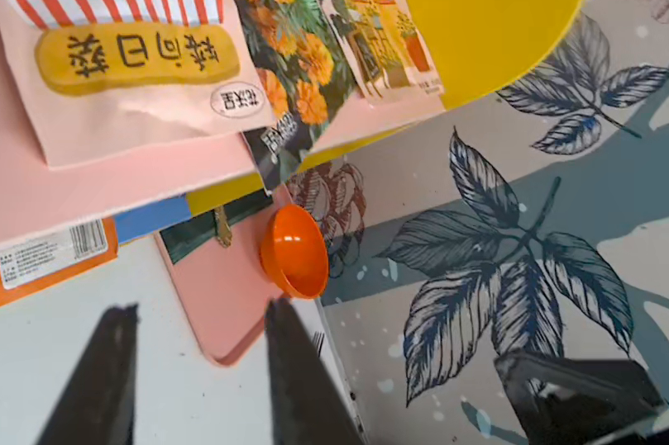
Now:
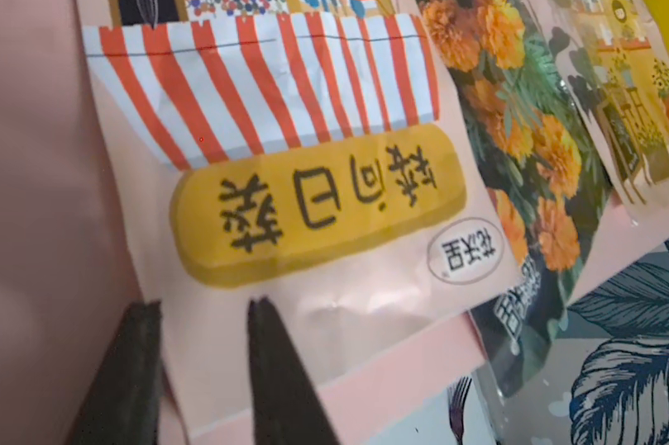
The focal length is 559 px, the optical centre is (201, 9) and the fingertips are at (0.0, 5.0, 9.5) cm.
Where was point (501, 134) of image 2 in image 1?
[273, 39]
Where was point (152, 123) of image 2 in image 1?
[22, 1]
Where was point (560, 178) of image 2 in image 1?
[316, 71]
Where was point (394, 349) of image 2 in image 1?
[183, 142]
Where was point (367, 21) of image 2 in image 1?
out of view
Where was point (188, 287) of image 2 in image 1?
[47, 93]
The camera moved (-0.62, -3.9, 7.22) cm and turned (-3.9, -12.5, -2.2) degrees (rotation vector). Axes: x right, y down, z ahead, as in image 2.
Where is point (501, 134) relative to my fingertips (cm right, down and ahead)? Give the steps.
Match in image 1: (273, 39)
Lens distortion: small
Without the rotation = (273, 39) rotated by (3.9, 12.5, 2.2) degrees = (402, 7)
Disparity in y = 7 − 134 = -127 px
Pixels from centre = 7 − 9 = -2 px
Depth = (focal length × move down − pixels from centre × move ahead) ÷ disparity = (559 × (-3.9) − (-2) × 7.22) ÷ (-127) = (-2180.1 − (-14.44)) ÷ (-127) = -2165.66 ÷ (-127) = 17.1 cm
Right of the camera ≈ 9.2 cm
Down from the camera ≈ 3.6 cm
Offset = (right, down, depth) − fingertips = (9.2, 3.6, 17.1) − (0.0, 5.0, 9.5) = (9.2, -1.4, 7.6) cm
Between the fingers? no
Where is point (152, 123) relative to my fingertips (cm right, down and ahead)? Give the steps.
Match in image 1: (22, 1)
Lens distortion: small
Without the rotation = (22, 1) rotated by (3.9, 12.5, 2.2) degrees = (150, -40)
Disparity in y = -40 − 123 = -163 px
Pixels from centre = -40 − 9 = -49 px
Depth = (focal length × move down − pixels from centre × move ahead) ÷ disparity = (559 × (-3.9) − (-49) × 7.22) ÷ (-163) = (-2180.1 − (-353.78)) ÷ (-163) = -1826.32 ÷ (-163) = 11.2 cm
Right of the camera ≈ -1.0 cm
Down from the camera ≈ 2.1 cm
Offset = (right, down, depth) − fingertips = (-1.0, 2.1, 11.2) − (0.0, 5.0, 9.5) = (-1.0, -2.9, 1.7) cm
Between the fingers? no
